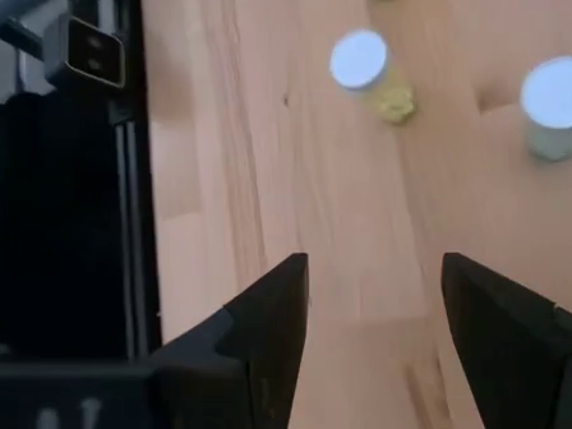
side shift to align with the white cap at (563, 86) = 6.2 centimetres right
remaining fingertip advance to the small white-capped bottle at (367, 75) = 8.0 centimetres
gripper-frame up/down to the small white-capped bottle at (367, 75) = 4.4 centimetres up
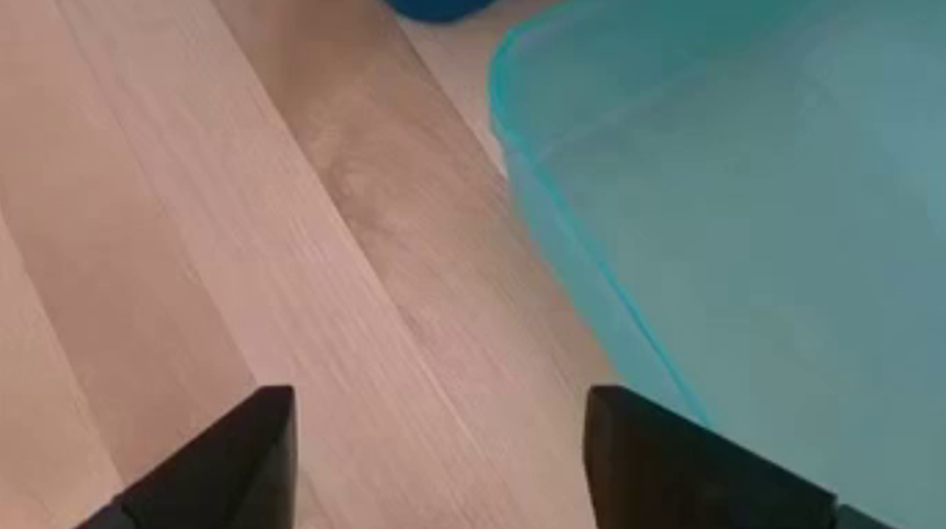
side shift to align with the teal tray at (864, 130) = 13.4 centimetres right
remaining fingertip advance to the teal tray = 15.3 centimetres
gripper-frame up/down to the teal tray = 0.6 centimetres up
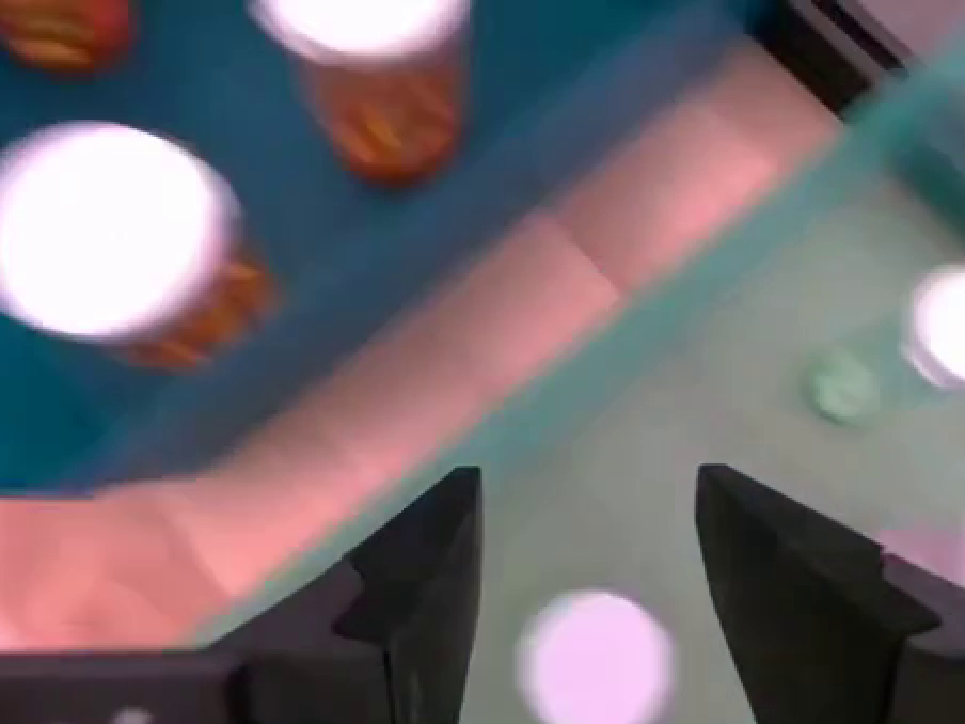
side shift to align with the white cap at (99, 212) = 9.4 centimetres left
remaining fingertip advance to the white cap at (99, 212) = 3.8 centimetres
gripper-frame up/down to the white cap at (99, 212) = 4.1 centimetres up
